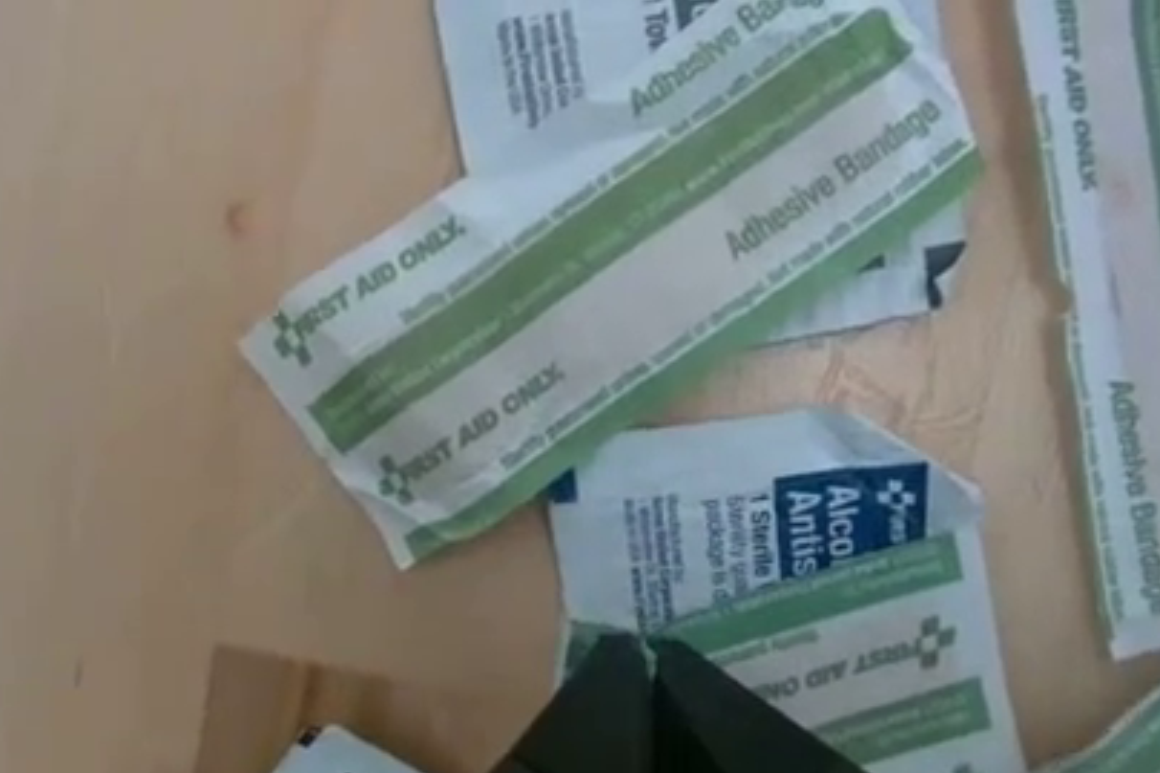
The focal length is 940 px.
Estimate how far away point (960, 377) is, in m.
0.114
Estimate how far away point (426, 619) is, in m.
0.116
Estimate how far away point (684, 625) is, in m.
0.116
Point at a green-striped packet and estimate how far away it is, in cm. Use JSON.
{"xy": [506, 329], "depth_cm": 11.3}
